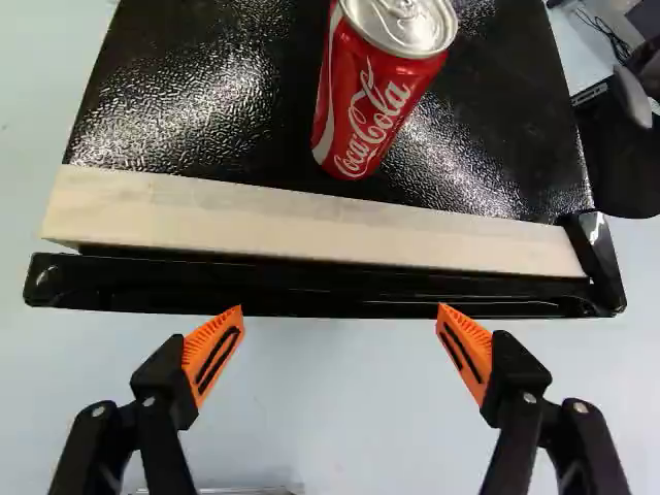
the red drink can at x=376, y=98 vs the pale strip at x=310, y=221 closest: the red drink can
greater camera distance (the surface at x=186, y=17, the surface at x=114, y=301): the surface at x=186, y=17
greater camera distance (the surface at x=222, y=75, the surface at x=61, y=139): the surface at x=61, y=139
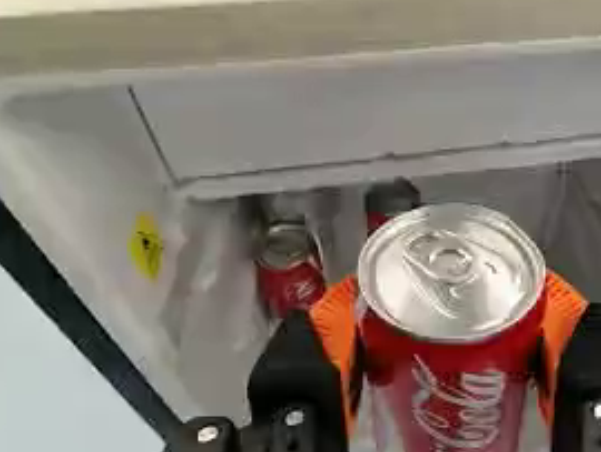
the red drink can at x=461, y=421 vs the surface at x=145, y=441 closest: the red drink can at x=461, y=421
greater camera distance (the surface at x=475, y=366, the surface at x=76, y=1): the surface at x=76, y=1
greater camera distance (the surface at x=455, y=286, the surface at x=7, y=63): the surface at x=7, y=63
